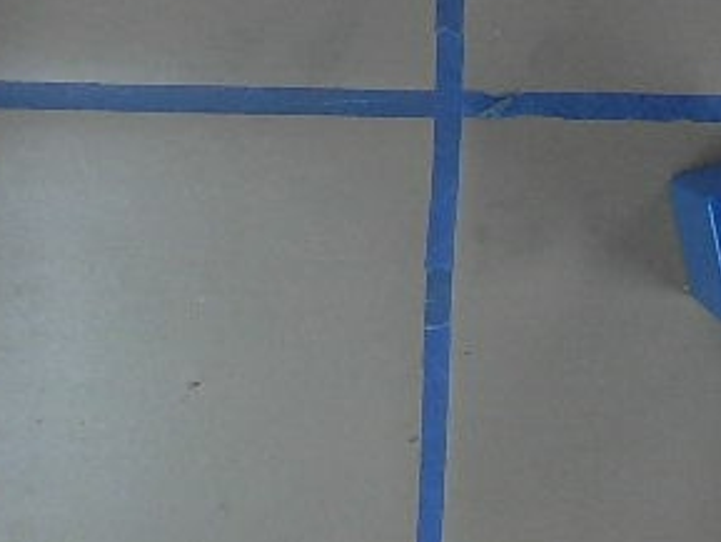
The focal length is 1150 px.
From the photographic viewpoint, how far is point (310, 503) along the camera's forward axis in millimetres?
462

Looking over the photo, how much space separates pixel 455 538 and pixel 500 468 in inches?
1.37

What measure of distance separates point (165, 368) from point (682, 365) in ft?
0.66

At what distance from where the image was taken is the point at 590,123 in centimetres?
42.8

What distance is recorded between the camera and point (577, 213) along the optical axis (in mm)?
435

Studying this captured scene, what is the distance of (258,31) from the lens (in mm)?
421

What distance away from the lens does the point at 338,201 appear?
17.11 inches

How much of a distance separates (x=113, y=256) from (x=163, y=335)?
0.04m

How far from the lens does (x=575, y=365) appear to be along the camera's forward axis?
1.470ft

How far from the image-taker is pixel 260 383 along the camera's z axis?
451 mm

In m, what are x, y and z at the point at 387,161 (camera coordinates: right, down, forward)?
(0.010, -0.041, 0.431)

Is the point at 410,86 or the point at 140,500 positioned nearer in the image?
the point at 410,86

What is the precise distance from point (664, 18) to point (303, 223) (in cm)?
15.2

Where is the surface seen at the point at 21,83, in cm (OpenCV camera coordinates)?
(-12.4, -6.9, 42.6)

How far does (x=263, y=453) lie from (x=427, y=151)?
0.14 metres

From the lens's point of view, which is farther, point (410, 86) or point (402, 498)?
point (402, 498)

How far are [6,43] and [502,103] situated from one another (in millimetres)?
183

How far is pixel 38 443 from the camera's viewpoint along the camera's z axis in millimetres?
457

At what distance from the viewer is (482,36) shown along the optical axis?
0.42 meters

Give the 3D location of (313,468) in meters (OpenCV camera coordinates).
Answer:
(-0.019, 0.079, 0.458)
